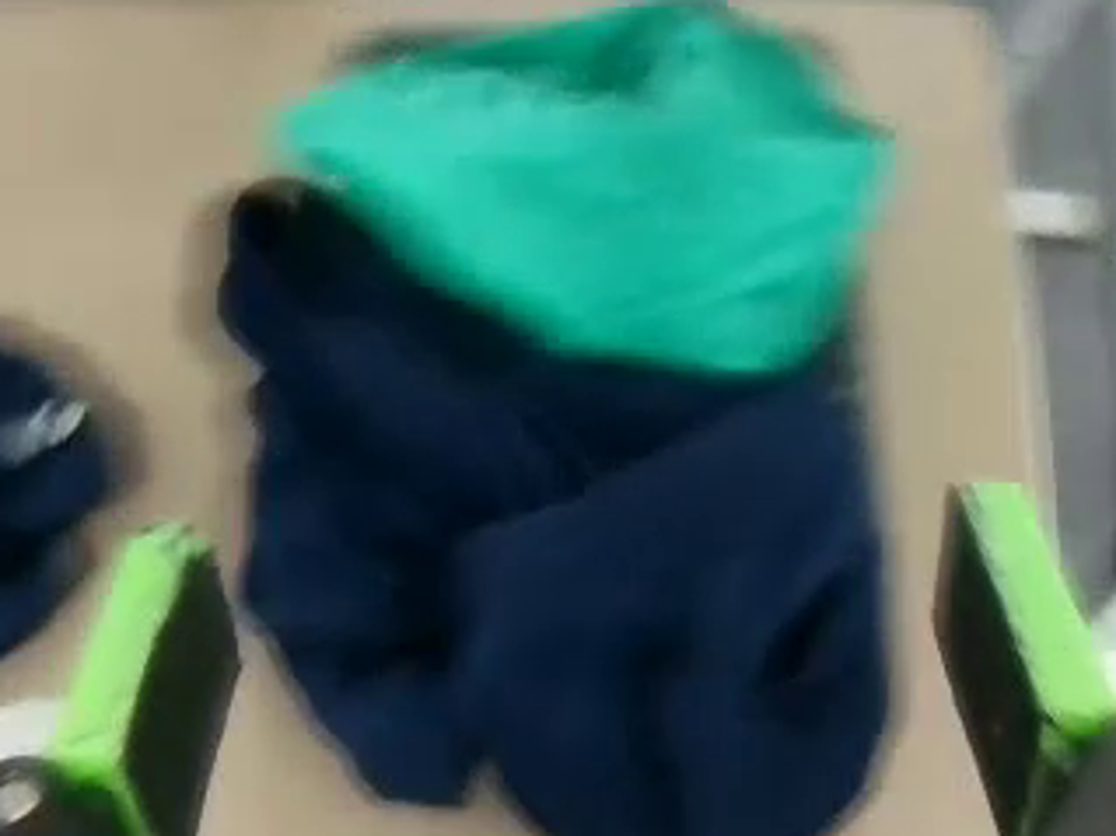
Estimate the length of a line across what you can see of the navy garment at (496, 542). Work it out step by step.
Physical size ~ 24.2 cm
Edge pixels: (257, 469), (882, 661)
Size in the image = sqrt((882 - 257)**2 + (661 - 469)**2) = 654 px
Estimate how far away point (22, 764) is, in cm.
9.3
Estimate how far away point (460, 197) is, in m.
0.459
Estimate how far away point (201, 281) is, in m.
0.631
